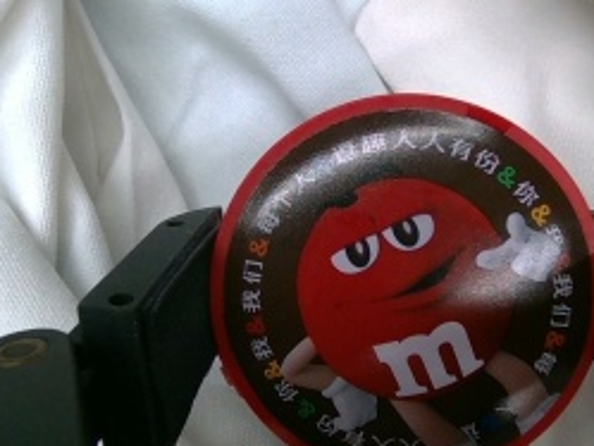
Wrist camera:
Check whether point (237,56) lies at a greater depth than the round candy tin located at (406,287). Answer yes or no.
Yes.
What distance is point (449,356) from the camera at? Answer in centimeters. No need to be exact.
Around 7 cm.
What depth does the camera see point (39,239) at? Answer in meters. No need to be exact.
Point (39,239) sits about 0.13 m away.
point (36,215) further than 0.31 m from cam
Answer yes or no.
No.
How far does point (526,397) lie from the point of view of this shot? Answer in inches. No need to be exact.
That's 3 in.
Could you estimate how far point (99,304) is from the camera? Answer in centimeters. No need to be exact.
It's about 7 cm away.
